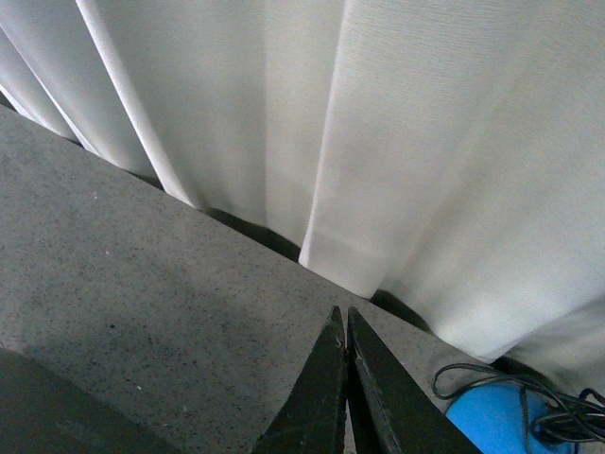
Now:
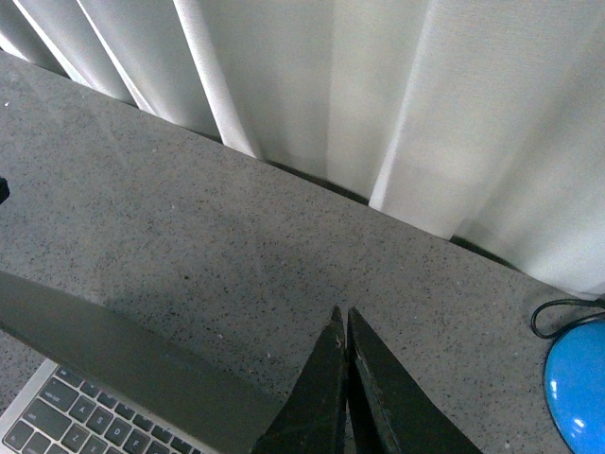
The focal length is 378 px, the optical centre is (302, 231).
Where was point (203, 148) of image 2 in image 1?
[144, 195]
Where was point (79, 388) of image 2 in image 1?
out of view
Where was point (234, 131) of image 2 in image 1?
[173, 183]
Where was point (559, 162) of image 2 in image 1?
[456, 243]
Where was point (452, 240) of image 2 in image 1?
[371, 300]
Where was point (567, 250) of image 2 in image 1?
[464, 320]
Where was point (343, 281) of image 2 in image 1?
[265, 336]
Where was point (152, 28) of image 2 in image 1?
[94, 87]
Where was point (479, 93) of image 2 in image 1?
[375, 190]
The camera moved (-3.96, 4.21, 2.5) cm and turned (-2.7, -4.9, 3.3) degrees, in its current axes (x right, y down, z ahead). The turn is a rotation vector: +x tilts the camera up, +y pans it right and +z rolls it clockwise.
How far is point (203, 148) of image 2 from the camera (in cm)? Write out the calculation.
Same point in image 1: (144, 195)
Lens distortion: small
Without the rotation = (144, 195) rotated by (2.7, 4.9, -3.3) degrees = (178, 186)
Disparity in y = 186 - 148 = 38 px
Pixels from centre = 186 - 231 = -45 px
Depth = (focal length * move down - pixels from centre * move ahead) / disparity = (378 * 4.21 - (-45) * 2.5) / 38 = (1591.38 - (-112.5)) / 38 = 1703.88 / 38 = 44.8 cm
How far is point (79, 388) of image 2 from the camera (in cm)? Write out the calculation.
Same point in image 1: out of view, so can't triangulate
Depth ~ 31.6 cm
